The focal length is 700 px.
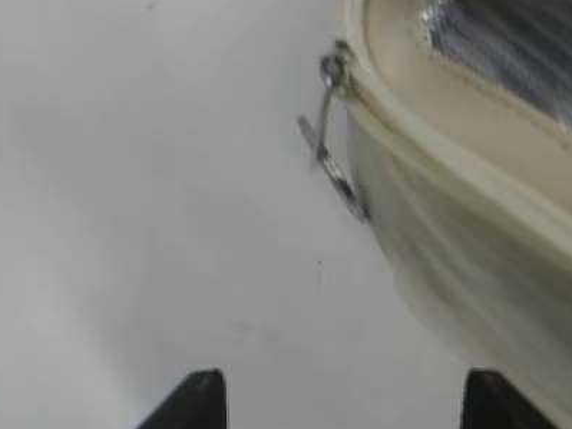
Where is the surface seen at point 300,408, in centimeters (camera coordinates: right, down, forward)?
(0.5, 6.8, 24.6)

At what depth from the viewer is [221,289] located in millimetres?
279

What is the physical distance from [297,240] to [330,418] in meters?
0.072

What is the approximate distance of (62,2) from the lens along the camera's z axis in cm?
35.7

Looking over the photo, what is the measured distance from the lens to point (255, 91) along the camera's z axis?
0.314 metres

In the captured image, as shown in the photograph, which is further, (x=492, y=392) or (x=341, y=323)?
(x=341, y=323)

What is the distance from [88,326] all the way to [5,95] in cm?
12.5

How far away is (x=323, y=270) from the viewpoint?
0.890 ft

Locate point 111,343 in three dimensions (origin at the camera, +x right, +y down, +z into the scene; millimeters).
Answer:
(-67, 50, 276)

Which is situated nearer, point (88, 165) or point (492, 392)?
point (492, 392)

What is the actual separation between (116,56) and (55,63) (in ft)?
0.097

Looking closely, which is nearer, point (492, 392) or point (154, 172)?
point (492, 392)

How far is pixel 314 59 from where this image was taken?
31.4 centimetres

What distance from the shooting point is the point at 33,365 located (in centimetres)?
27.6

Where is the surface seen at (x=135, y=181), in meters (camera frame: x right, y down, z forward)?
(-0.064, -0.014, 0.306)

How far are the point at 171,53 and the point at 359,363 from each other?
171 mm

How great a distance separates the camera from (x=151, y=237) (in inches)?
11.59

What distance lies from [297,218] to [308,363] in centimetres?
6.0

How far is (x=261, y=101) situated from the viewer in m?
0.311

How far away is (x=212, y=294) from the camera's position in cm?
27.8
